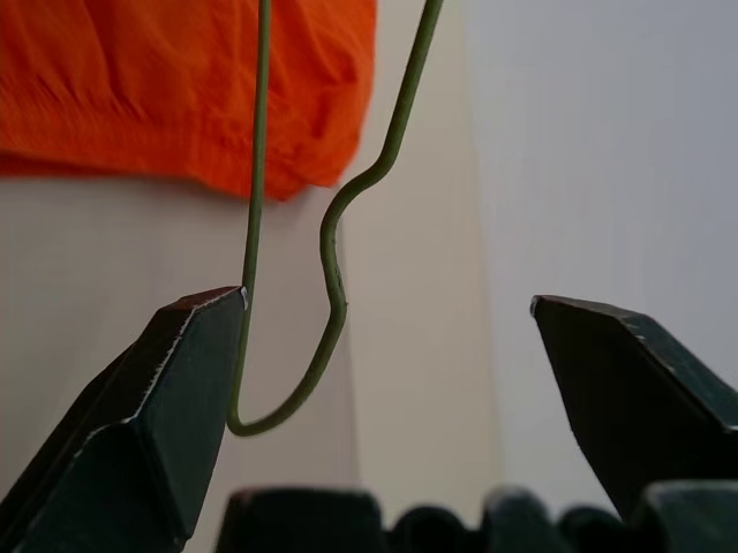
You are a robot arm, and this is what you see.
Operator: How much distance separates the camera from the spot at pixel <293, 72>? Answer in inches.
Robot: The spot at pixel <293, 72> is at a depth of 11 in.
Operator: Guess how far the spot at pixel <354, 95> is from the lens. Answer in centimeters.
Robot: From the viewpoint of this photo, the spot at pixel <354, 95> is 30 cm away.
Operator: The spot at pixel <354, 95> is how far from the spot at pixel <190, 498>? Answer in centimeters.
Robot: The actual distance between the spot at pixel <190, 498> and the spot at pixel <354, 95> is close to 28 cm.
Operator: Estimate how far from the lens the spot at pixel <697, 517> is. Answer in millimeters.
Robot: Seen from the camera, the spot at pixel <697, 517> lies at a depth of 48 mm.
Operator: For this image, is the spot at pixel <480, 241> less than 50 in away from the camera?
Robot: Yes
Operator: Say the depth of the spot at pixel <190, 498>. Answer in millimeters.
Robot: From where the picture was taken, the spot at pixel <190, 498> is about 70 mm away.
